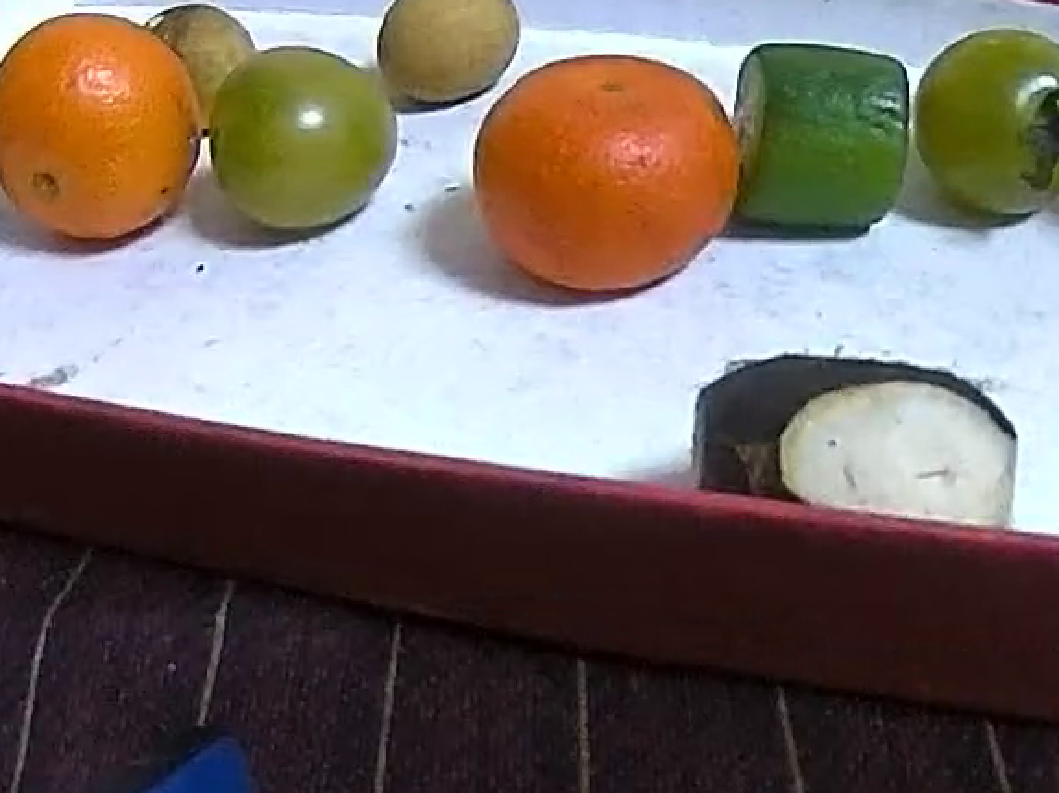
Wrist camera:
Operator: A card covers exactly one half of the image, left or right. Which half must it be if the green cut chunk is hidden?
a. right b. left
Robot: a
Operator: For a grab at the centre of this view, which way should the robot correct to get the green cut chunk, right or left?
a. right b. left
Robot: a
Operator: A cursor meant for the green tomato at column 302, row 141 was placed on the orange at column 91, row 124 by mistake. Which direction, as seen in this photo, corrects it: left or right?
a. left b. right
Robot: b
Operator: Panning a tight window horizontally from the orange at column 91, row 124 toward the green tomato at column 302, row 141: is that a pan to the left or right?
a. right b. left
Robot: a
